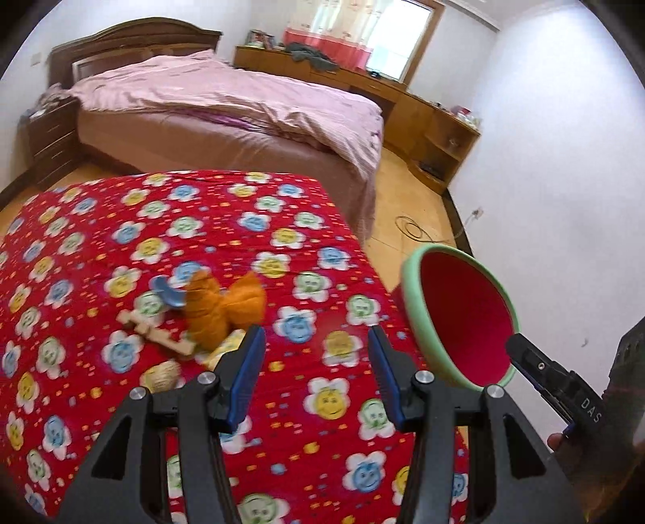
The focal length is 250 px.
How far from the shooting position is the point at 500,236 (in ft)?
3.878

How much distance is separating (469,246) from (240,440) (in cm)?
176.1

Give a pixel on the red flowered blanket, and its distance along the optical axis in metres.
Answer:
(121, 226), 0.225 metres

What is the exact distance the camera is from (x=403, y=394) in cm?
7.1

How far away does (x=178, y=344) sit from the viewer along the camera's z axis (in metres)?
0.163

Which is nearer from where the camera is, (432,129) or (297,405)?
(297,405)

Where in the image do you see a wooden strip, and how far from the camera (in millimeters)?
[161,335], 163 millimeters

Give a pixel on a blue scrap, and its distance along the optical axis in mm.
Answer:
(169, 292), 182 mm

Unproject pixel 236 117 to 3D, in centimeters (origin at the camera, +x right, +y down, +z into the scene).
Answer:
(-31.8, -57.2, 79.2)

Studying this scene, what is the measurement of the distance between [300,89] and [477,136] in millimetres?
1680

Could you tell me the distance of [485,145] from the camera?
1602 mm

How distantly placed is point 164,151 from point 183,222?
2.960ft

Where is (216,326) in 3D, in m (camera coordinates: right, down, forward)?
(-0.077, 0.045, 0.171)

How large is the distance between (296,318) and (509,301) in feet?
1.190

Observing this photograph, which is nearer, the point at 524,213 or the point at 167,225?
the point at 167,225

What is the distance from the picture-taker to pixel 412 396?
0.071 metres

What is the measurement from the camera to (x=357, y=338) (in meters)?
0.230

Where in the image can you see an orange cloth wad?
(218, 310)

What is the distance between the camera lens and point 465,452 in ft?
0.538

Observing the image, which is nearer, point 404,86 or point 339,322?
point 339,322

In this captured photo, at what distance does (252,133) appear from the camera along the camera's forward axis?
0.791 meters
